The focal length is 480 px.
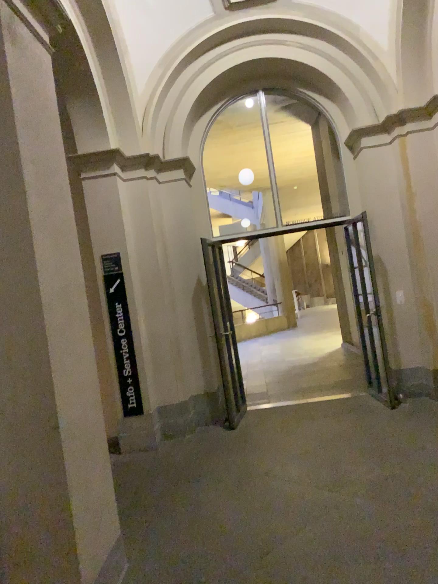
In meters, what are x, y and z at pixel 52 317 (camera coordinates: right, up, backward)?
(-0.71, -0.13, -2.07)

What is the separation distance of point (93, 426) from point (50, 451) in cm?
31

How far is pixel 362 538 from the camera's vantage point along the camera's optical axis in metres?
2.72

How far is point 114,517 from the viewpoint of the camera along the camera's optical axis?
2465mm

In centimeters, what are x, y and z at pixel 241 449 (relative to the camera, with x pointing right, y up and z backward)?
(22, -154, -455)

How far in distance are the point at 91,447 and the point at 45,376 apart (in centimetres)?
47

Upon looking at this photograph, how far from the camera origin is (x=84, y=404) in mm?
2301

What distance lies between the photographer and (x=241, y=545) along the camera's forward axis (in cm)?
283

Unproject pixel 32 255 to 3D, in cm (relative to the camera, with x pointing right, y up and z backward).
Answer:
(-78, 13, -203)

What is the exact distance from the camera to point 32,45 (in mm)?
2336

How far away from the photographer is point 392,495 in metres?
3.21

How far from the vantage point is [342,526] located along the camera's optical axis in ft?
9.43

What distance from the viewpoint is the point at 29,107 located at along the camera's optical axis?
7.31 ft

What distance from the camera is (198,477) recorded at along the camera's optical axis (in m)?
4.00

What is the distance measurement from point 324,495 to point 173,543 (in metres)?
1.08

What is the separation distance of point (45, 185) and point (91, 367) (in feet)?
3.07
